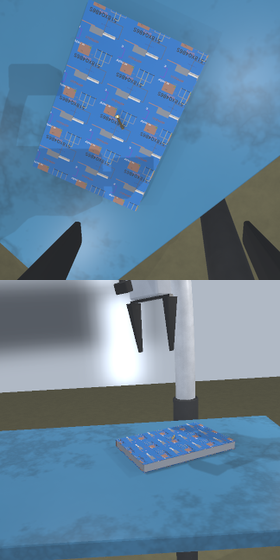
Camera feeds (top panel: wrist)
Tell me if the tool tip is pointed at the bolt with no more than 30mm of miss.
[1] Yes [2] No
[2] No
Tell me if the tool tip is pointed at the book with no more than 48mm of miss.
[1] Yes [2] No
[2] No
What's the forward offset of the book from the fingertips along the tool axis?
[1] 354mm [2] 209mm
[2] 209mm
